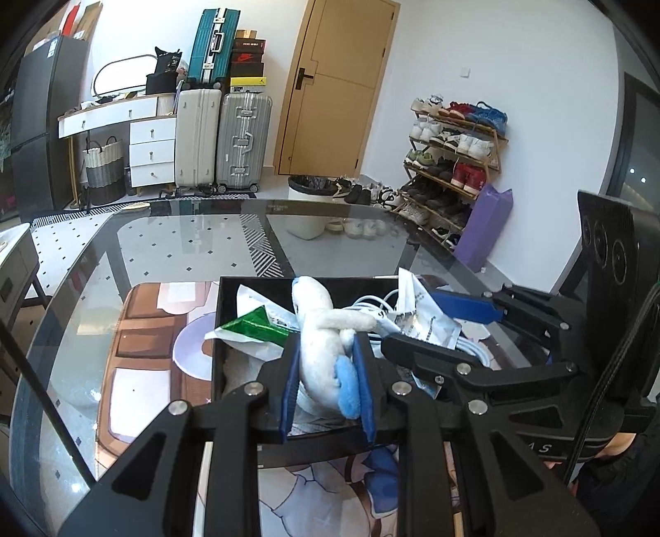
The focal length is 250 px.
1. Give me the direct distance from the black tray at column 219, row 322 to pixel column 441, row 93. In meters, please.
roughly 2.161 meters
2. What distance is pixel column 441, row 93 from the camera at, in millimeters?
roughly 1453 millimeters
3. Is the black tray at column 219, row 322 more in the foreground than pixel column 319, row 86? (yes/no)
yes
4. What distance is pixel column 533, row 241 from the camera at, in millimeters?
roughly 1119 millimeters
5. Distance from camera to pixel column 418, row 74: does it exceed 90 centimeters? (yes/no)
yes
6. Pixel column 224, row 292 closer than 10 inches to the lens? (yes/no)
yes
